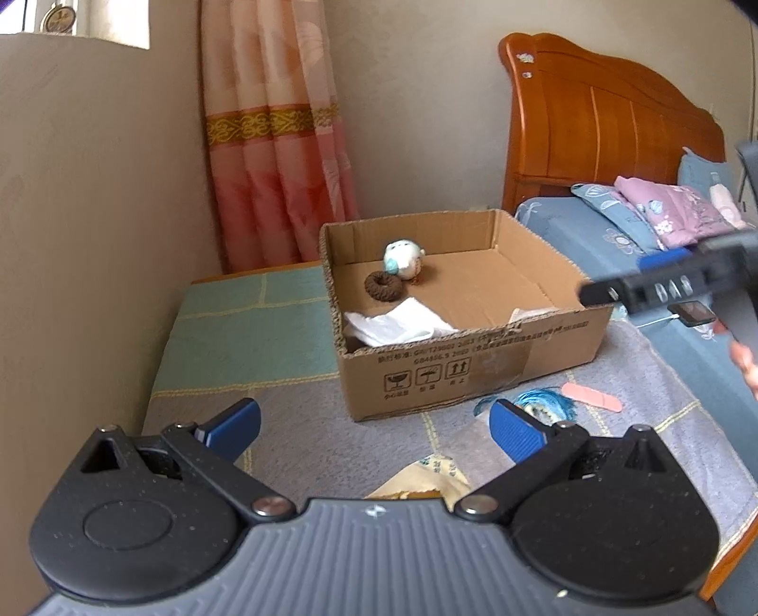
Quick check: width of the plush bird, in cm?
The physical width of the plush bird comes out to 4.4 centimetres.
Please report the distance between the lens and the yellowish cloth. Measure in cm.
The distance from the camera to the yellowish cloth is 21.5 centimetres.
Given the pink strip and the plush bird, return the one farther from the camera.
Of the two, the pink strip and the plush bird, the farther is the plush bird.
